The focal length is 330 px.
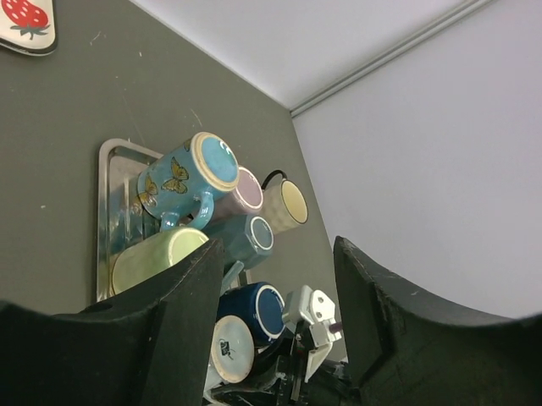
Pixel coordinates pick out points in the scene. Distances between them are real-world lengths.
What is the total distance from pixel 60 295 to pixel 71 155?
0.529ft

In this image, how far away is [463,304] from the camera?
0.765 m

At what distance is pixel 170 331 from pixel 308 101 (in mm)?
1049

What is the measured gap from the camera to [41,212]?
33.2 cm

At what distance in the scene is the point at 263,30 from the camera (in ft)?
2.523

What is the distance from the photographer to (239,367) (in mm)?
342

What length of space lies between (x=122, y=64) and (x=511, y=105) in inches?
32.78

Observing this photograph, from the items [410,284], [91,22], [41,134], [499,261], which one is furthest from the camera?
[499,261]

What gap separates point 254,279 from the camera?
576mm

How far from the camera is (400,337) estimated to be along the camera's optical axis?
0.216 feet

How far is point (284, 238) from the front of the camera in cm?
71.2

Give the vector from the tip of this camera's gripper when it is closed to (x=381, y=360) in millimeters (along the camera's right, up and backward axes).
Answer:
(25, -19, 70)

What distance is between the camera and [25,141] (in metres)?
0.344

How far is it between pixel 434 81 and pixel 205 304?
3.116ft

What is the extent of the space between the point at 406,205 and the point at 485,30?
0.480 metres

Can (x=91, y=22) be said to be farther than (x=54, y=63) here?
Yes

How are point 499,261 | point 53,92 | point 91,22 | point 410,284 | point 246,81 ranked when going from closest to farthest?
point 410,284, point 53,92, point 91,22, point 499,261, point 246,81

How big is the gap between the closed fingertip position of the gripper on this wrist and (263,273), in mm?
468

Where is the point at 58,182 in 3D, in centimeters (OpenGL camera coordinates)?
(-23.7, 2.3, -35.7)

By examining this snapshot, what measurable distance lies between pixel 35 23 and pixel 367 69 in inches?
32.18

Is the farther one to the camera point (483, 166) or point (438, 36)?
point (438, 36)

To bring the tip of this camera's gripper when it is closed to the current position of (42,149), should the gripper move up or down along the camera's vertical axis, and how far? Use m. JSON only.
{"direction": "up", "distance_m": 0.078}

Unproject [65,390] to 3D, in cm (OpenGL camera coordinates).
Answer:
(-3.0, -2.7, -4.7)

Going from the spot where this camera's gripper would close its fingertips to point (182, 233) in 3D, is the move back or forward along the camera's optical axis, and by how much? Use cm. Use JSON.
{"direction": "forward", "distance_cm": 20.6}

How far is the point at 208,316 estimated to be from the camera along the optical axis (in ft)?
0.389

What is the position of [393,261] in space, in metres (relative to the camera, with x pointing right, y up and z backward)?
(0.305, -0.151, -0.853)

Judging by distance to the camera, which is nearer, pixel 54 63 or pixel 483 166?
pixel 54 63
